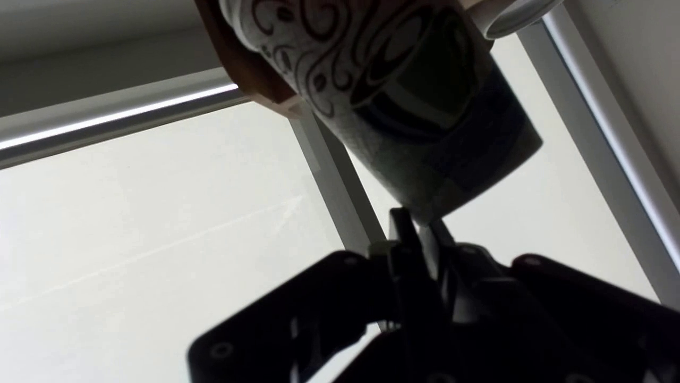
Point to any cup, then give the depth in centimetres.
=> [393, 96], 12.5 centimeters
